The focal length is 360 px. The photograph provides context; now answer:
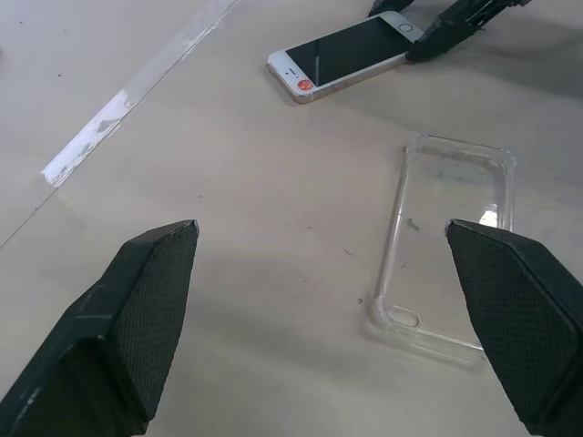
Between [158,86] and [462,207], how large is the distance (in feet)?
0.72

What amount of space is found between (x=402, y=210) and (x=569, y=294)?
0.13 meters

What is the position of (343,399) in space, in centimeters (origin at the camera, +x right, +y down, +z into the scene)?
(2.1, 7.2, 14.3)

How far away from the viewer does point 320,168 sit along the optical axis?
0.688ft

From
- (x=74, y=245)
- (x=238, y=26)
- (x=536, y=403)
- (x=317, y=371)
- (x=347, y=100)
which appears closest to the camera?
(x=536, y=403)

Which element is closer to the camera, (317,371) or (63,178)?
(317,371)

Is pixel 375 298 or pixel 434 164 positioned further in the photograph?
pixel 434 164

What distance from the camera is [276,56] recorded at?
0.27 m

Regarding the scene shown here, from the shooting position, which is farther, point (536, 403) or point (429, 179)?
point (429, 179)

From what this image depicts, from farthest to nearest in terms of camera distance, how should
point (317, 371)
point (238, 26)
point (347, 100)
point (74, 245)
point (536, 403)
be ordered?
1. point (238, 26)
2. point (347, 100)
3. point (74, 245)
4. point (317, 371)
5. point (536, 403)

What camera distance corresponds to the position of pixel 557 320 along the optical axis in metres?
0.06

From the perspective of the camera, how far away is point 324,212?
194 millimetres

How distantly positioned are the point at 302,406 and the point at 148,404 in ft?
0.29

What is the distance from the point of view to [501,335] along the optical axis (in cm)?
7.6

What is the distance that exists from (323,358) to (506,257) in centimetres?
9.9

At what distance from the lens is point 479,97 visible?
0.24 metres

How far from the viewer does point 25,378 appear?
5.1cm

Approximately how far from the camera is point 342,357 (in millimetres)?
153

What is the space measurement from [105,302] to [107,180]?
17.6cm

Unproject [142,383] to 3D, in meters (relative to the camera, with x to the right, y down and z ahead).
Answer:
(-0.028, 0.031, 0.066)

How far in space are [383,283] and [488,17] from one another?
21.1 cm

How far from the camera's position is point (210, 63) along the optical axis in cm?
27.1

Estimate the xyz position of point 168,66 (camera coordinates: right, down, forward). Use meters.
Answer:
(-0.094, -0.117, 0.272)
